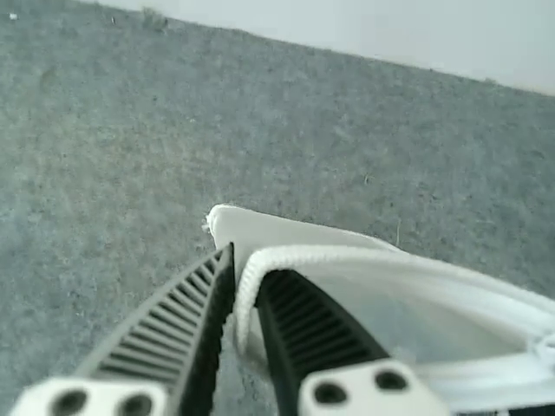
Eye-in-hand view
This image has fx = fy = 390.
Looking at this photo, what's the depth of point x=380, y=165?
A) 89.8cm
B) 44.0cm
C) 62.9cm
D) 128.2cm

B

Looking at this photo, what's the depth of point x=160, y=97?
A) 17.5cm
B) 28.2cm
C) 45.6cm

C

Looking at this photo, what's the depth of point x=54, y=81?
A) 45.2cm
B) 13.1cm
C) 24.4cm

A

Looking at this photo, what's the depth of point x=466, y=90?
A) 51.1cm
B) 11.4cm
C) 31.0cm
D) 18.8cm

A

